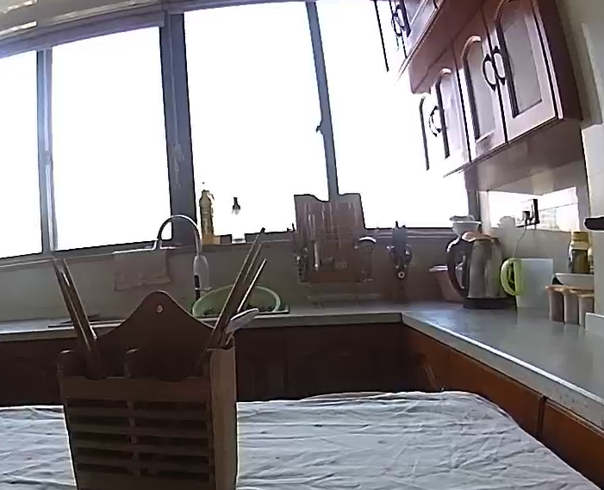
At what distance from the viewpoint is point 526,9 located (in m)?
1.12

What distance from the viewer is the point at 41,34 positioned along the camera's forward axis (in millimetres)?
2343

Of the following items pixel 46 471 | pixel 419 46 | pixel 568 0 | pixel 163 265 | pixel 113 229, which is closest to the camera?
pixel 46 471

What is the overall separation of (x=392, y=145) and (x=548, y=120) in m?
1.31

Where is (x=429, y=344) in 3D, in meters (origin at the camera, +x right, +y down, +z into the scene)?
(0.324, 0.235, 1.293)

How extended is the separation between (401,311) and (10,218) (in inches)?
74.63

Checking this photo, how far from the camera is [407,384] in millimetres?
1518

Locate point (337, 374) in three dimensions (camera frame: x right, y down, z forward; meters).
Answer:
(0.111, 0.386, 1.577)

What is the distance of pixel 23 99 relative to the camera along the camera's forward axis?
93.24 inches

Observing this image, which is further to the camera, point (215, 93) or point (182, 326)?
point (215, 93)

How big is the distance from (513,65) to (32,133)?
2.15 metres

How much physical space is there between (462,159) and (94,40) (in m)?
1.84

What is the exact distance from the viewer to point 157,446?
41.0cm

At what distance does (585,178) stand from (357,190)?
44.43 inches

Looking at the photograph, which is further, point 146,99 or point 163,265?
point 146,99

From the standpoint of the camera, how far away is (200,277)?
2004 mm

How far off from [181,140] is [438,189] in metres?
1.18

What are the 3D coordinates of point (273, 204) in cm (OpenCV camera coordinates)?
(-12.2, -18.0, 236.4)

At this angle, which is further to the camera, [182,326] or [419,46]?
[419,46]

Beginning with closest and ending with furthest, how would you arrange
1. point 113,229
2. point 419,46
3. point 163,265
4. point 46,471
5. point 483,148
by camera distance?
point 46,471, point 483,148, point 419,46, point 163,265, point 113,229

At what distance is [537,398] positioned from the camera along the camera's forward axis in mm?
691

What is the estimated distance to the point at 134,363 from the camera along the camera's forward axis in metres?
0.42

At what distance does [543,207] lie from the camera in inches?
68.13
